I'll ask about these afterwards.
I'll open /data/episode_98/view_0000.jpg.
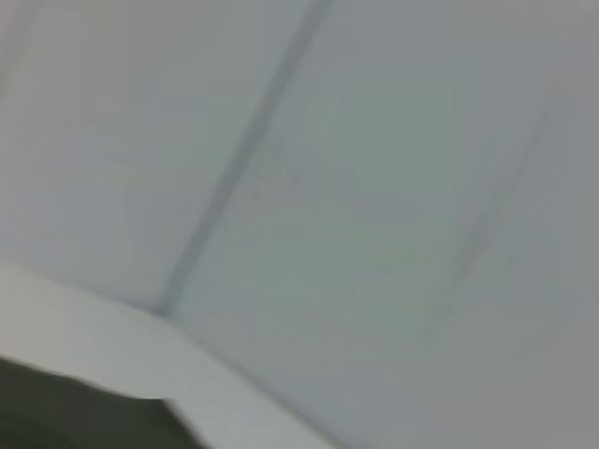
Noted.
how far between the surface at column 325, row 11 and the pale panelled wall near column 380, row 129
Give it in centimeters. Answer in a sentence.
The pale panelled wall near column 380, row 129 lies at a distance from the surface at column 325, row 11 of about 21.3 cm.
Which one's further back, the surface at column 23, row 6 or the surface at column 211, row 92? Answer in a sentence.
In terms of distance to the camera, between the surface at column 23, row 6 and the surface at column 211, row 92 the larger belongs to the surface at column 211, row 92.
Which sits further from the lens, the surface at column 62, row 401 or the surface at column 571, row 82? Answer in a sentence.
Looking at the surface at column 571, row 82 and the surface at column 62, row 401, the one further back is the surface at column 571, row 82.
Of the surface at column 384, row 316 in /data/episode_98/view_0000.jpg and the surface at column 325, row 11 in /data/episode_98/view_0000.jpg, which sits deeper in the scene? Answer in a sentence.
Ranking the surface at column 384, row 316 in /data/episode_98/view_0000.jpg and the surface at column 325, row 11 in /data/episode_98/view_0000.jpg by depth, the farther comes out as the surface at column 325, row 11 in /data/episode_98/view_0000.jpg.
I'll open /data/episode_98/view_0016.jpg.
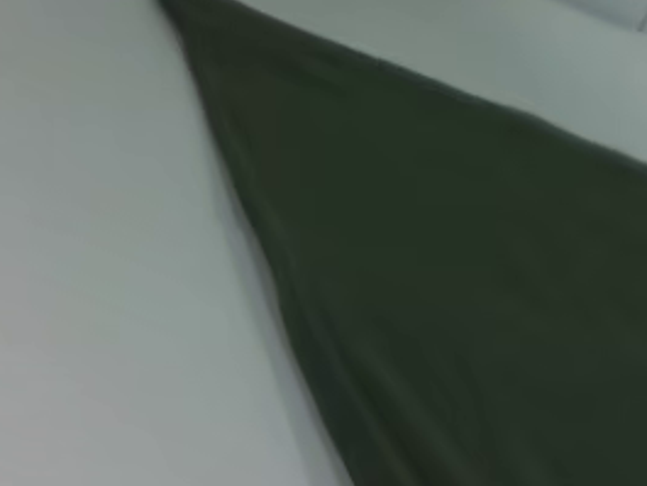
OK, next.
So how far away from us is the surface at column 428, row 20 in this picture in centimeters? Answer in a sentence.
The photo places the surface at column 428, row 20 at a depth of 80.8 cm.
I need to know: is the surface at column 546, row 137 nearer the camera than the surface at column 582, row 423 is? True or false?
false
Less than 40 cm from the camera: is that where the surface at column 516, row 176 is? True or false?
false
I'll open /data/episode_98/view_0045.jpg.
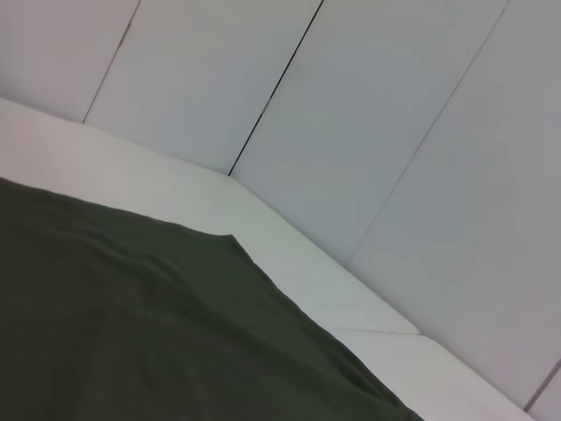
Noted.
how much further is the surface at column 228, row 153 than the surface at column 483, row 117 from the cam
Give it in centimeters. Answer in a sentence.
The depth of the surface at column 228, row 153 minus the depth of the surface at column 483, row 117 comes out to 30.2 cm.
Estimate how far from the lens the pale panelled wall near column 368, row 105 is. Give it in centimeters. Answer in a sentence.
The pale panelled wall near column 368, row 105 sits 106.8 cm from the camera.
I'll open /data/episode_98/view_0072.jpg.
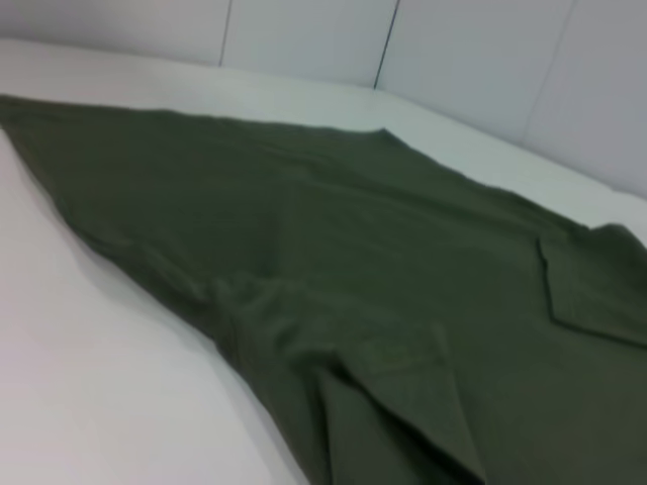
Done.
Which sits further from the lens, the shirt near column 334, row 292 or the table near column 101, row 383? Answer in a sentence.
Comparing the table near column 101, row 383 with the shirt near column 334, row 292, the object at greater depth is the shirt.
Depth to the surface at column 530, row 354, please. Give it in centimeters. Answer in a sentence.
The range from the camera to the surface at column 530, row 354 is 38.5 cm.
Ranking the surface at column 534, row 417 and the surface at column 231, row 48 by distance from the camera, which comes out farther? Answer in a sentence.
When the surface at column 534, row 417 and the surface at column 231, row 48 are compared by camera distance, the farther is the surface at column 231, row 48.
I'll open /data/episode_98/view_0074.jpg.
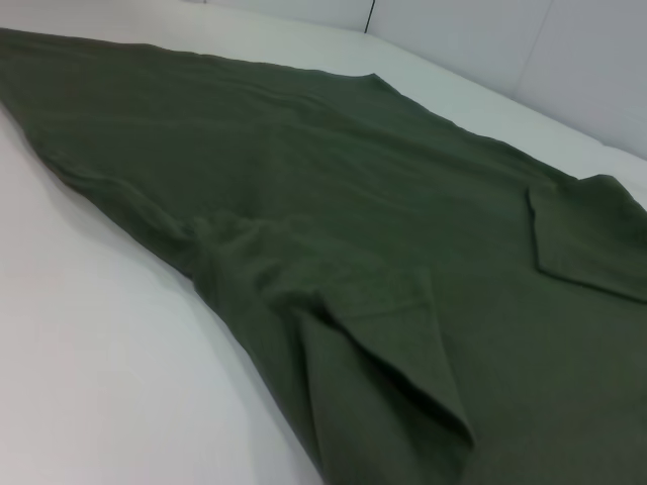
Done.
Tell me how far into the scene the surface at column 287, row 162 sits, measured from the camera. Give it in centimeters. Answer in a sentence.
Along the camera's viewing axis, the surface at column 287, row 162 is 48.7 cm out.
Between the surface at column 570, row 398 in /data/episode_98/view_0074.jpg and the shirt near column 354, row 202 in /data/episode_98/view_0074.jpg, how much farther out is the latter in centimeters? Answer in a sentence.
Relative to the surface at column 570, row 398 in /data/episode_98/view_0074.jpg, the shirt near column 354, row 202 in /data/episode_98/view_0074.jpg is further back by 14.5 cm.
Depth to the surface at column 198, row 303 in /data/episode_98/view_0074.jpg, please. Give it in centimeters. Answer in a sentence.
Looking through the camera, the surface at column 198, row 303 in /data/episode_98/view_0074.jpg is about 29.5 cm away.
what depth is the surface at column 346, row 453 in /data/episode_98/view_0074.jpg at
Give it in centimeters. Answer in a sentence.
Along the camera's viewing axis, the surface at column 346, row 453 in /data/episode_98/view_0074.jpg is 23.0 cm out.
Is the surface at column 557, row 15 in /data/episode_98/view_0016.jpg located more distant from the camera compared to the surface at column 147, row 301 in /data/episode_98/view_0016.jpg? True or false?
true
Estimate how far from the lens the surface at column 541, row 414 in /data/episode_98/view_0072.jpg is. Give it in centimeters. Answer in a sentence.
The distance from the camera to the surface at column 541, row 414 in /data/episode_98/view_0072.jpg is 32.8 cm.
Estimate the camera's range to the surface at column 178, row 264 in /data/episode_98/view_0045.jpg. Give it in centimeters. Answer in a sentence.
Along the camera's viewing axis, the surface at column 178, row 264 in /data/episode_98/view_0045.jpg is 60.6 cm out.
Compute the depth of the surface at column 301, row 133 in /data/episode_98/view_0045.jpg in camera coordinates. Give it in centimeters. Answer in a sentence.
The camera is separated from the surface at column 301, row 133 in /data/episode_98/view_0045.jpg by 115.7 cm.
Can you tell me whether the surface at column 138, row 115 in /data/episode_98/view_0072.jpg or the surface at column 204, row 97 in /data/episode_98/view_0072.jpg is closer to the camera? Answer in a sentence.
For the surface at column 138, row 115 in /data/episode_98/view_0072.jpg versus the surface at column 204, row 97 in /data/episode_98/view_0072.jpg, closer to the camera is the surface at column 138, row 115 in /data/episode_98/view_0072.jpg.
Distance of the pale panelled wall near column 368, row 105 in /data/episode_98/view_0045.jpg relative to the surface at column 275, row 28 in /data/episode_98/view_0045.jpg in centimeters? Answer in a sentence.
The actual distance between the surface at column 275, row 28 in /data/episode_98/view_0045.jpg and the pale panelled wall near column 368, row 105 in /data/episode_98/view_0045.jpg is close to 26.3 cm.
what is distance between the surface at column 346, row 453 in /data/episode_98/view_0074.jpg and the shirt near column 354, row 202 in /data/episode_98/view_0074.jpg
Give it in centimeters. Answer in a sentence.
Going straight from the surface at column 346, row 453 in /data/episode_98/view_0074.jpg to the shirt near column 354, row 202 in /data/episode_98/view_0074.jpg covers 24.8 cm.
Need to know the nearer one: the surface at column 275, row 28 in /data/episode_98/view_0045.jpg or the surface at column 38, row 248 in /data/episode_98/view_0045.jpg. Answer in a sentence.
Of the two, the surface at column 275, row 28 in /data/episode_98/view_0045.jpg and the surface at column 38, row 248 in /data/episode_98/view_0045.jpg, the one nearest the camera is the surface at column 38, row 248 in /data/episode_98/view_0045.jpg.
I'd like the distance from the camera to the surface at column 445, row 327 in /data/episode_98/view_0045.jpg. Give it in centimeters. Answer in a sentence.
Looking through the camera, the surface at column 445, row 327 in /data/episode_98/view_0045.jpg is about 90.1 cm away.
